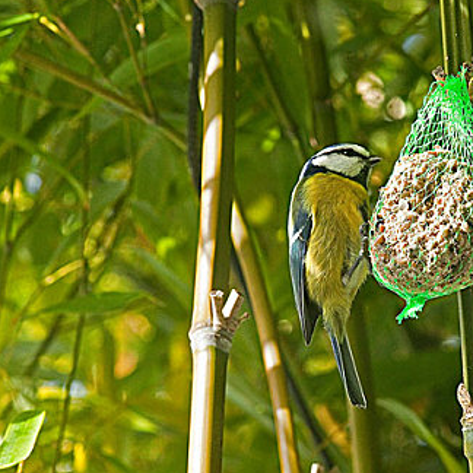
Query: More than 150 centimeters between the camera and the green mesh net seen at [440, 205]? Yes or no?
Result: No
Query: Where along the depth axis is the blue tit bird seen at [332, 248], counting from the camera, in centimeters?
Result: 72.8 centimeters
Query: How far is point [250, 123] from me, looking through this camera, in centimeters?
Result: 92.4 centimeters
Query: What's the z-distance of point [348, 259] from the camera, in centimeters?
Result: 73.1 centimeters
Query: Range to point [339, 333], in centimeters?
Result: 72.2 centimeters
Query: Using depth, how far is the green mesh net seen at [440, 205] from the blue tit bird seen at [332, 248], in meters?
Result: 0.104 meters
